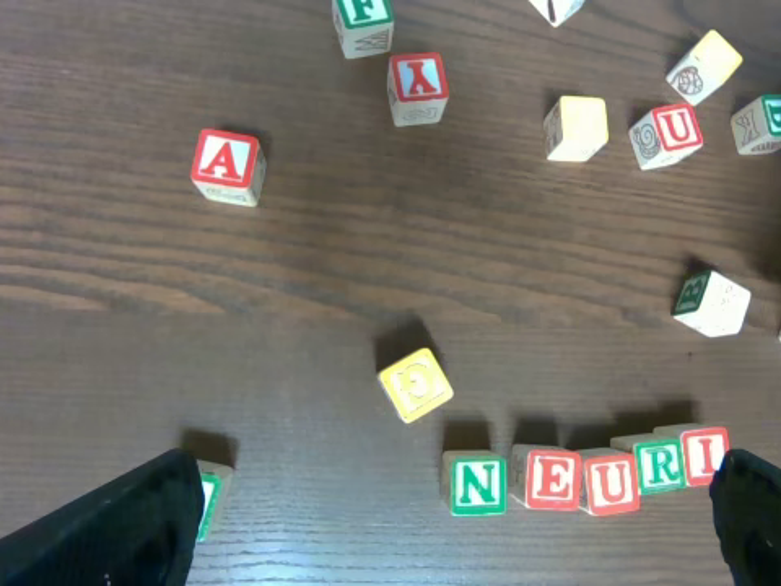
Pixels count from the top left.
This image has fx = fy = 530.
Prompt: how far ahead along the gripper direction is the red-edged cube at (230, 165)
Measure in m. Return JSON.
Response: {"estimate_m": 0.208}

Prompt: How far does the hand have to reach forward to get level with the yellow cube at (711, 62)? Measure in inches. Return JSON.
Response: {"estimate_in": 12.2}

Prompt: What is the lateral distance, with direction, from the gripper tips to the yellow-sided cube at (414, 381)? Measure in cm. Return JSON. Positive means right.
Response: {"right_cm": -2.0}

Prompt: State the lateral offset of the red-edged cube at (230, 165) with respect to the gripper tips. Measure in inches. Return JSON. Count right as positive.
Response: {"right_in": -4.6}

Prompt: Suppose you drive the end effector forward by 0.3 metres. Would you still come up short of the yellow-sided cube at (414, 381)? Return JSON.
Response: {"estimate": false}

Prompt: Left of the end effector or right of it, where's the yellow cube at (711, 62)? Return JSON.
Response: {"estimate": "right"}

